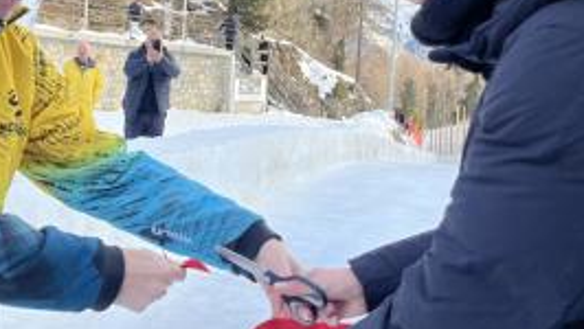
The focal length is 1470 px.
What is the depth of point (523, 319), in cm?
163.9
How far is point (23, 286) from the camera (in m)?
2.035
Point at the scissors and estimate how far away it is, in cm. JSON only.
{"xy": [293, 301], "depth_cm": 234.5}
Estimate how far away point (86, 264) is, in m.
2.081
